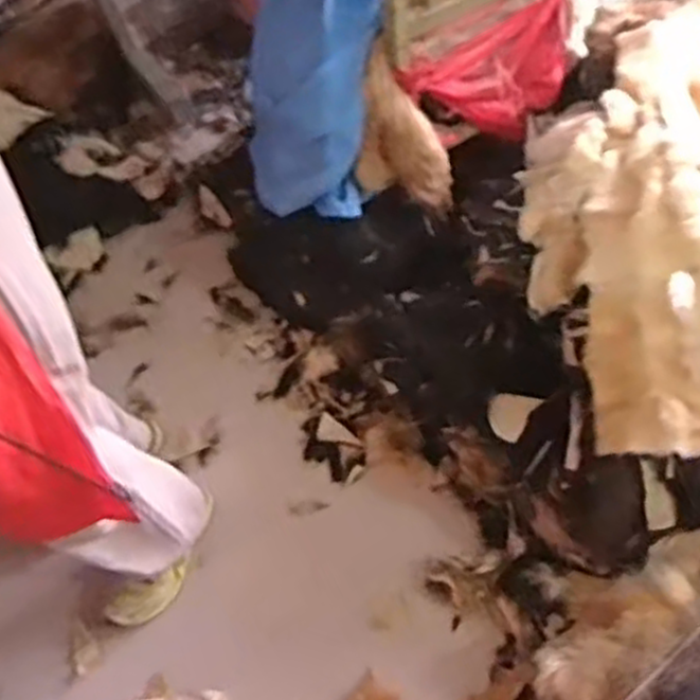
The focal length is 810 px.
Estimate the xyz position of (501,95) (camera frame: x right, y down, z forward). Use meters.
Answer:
(0.267, -0.447, 1.391)

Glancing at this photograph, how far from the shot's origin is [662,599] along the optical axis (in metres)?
1.104

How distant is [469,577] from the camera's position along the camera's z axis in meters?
1.290

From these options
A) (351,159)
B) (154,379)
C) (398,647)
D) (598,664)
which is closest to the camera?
(598,664)

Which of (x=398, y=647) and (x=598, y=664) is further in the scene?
(x=398, y=647)

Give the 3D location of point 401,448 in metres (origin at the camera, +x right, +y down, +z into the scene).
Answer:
(0.094, 0.171, 1.424)

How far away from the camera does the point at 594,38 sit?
57.94 inches

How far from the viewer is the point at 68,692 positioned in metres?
1.307

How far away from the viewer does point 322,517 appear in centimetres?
139.4

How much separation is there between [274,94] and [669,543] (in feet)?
3.263

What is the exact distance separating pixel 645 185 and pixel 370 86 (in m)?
0.475

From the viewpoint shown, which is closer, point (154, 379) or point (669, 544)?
point (669, 544)

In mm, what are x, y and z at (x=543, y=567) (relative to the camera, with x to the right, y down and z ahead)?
(298, 331, 1228)

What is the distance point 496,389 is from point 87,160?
103.3 centimetres

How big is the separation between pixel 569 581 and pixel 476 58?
0.856m

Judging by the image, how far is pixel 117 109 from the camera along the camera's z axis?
194.9 cm

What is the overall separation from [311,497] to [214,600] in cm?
22.1

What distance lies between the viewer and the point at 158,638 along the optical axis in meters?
1.324

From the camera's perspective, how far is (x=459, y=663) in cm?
124.5

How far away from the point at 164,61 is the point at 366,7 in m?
0.781

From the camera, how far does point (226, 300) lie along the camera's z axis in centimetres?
165.8

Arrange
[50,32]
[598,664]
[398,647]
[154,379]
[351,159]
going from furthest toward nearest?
[50,32] > [154,379] > [351,159] > [398,647] > [598,664]

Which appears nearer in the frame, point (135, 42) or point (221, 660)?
point (221, 660)
